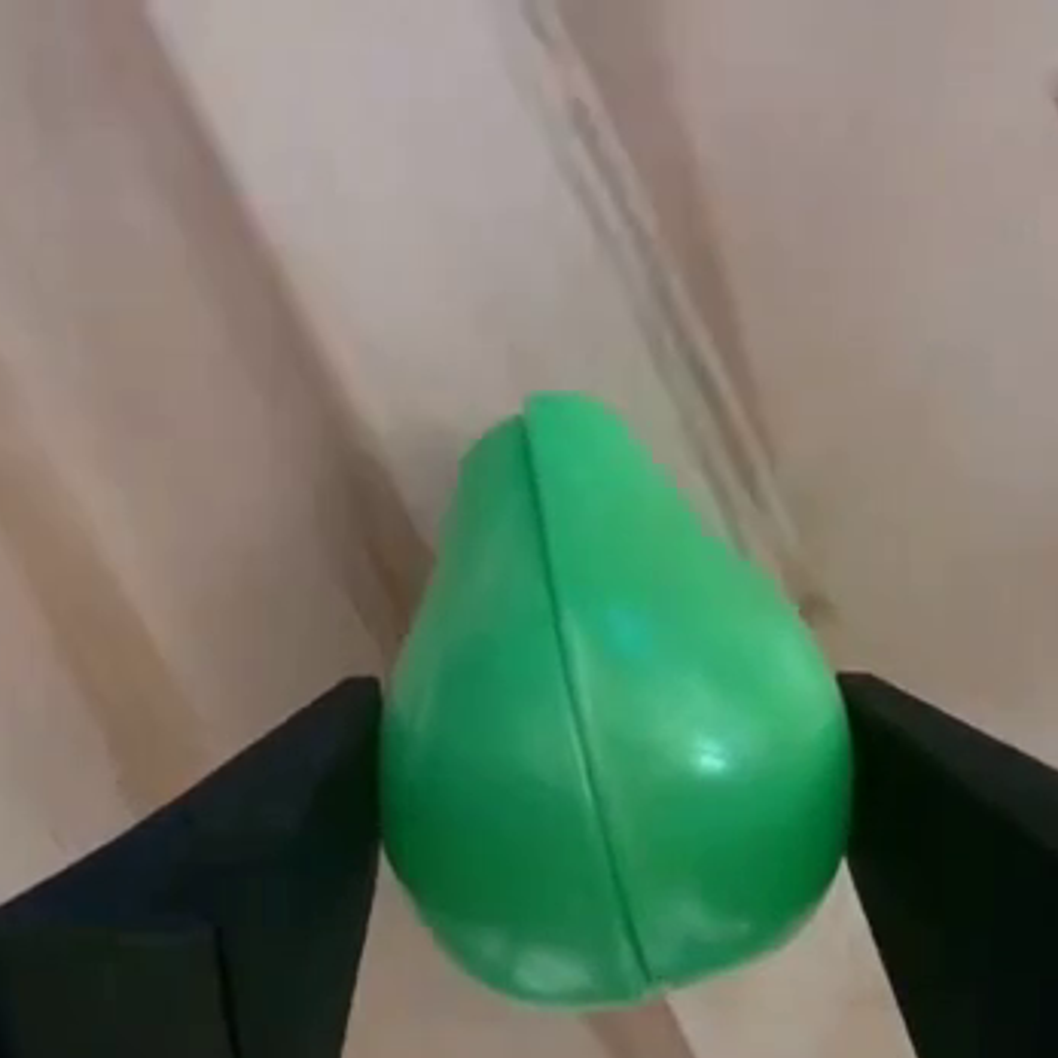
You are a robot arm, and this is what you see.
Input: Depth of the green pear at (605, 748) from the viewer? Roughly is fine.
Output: 0.08m.
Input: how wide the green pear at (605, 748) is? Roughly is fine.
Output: Something like 0.05m.
